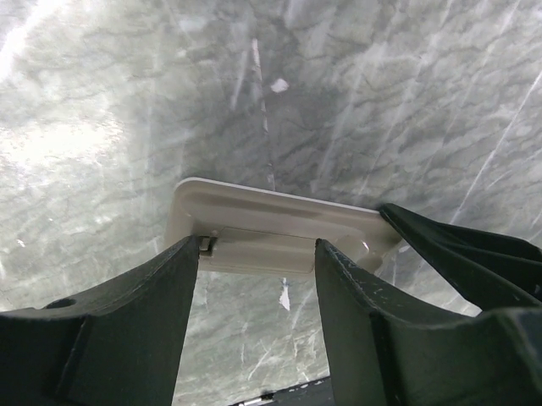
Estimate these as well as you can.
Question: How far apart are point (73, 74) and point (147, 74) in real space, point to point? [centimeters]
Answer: 2.7 cm

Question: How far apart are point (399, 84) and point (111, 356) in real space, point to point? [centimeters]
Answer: 15.9 cm

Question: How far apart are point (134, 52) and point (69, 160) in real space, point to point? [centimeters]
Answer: 5.5 cm

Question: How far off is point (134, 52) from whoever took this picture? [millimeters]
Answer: 126 mm

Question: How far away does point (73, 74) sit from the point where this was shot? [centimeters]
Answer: 12.5 cm

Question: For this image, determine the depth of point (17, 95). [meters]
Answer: 0.125 m

